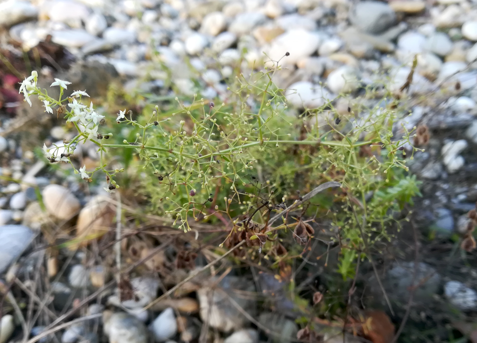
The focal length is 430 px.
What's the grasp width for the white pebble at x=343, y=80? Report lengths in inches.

0.7 in

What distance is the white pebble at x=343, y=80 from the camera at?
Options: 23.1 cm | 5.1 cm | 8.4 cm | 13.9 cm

23.1 cm

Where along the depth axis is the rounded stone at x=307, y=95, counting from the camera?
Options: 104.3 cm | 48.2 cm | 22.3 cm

22.3 cm

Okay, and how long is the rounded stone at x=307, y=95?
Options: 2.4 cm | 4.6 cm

2.4 cm

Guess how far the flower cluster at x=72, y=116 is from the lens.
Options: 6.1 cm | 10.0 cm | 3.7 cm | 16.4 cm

10.0 cm

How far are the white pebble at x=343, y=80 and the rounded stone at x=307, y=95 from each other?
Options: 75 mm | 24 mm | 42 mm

24 mm

